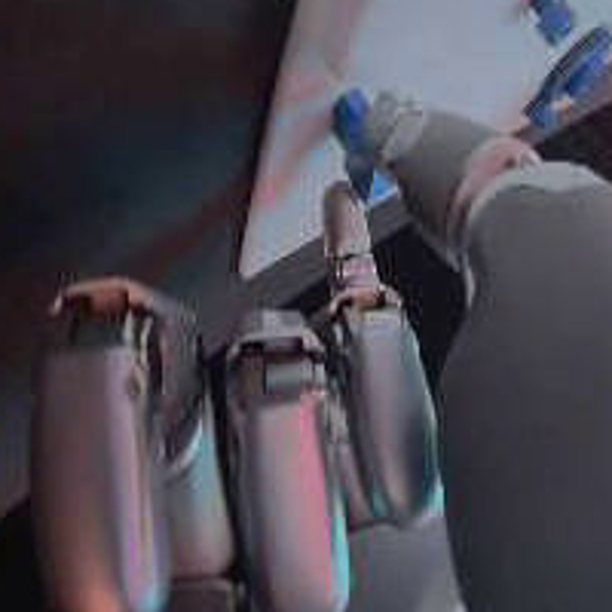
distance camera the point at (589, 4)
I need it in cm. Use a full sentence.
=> The point at (589, 4) lies at roughly 15 centimeters from the camera.
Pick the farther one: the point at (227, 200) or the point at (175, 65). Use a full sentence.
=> Ranking the point at (227, 200) and the point at (175, 65) by depth, the farther comes out as the point at (227, 200).
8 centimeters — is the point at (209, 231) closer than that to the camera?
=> No.
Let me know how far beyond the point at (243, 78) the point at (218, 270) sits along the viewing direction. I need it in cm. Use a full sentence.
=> With the point at (243, 78) set to zero depth, the point at (218, 270) sits at 9 centimeters.
